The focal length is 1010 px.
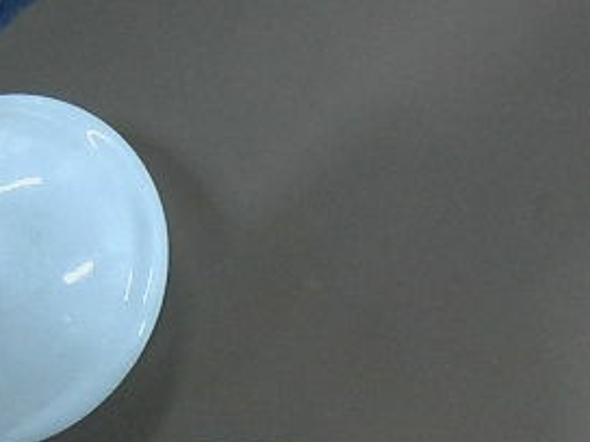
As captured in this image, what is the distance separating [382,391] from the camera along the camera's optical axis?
0.285 meters

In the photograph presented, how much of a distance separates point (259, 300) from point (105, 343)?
0.149 feet

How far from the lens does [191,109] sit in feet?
1.058

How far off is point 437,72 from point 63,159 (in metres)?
0.114

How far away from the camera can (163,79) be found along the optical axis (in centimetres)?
32.8

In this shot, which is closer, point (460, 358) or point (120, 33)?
point (460, 358)

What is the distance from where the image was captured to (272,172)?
0.310m

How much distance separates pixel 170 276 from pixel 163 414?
4.2cm

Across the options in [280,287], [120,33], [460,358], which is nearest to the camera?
[460,358]

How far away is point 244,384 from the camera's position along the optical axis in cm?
29.8

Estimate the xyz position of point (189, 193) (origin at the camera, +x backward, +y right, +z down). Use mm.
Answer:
(-316, -32, -8)

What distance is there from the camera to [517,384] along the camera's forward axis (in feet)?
0.899

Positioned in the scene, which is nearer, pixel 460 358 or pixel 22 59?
pixel 460 358

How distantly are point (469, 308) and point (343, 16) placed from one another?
0.100m

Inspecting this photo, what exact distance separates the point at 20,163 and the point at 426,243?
123 millimetres

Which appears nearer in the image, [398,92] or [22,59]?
[398,92]

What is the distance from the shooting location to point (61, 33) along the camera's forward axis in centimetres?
34.2

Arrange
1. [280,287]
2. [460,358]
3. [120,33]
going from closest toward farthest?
1. [460,358]
2. [280,287]
3. [120,33]

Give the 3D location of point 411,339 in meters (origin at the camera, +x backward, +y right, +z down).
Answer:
(-0.286, 0.033, 0.034)

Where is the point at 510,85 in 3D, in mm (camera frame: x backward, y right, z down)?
(-294, 64, -40)

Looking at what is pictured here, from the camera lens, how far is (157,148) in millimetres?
323

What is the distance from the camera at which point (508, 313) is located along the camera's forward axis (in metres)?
0.279

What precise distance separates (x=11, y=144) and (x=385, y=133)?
0.367 feet
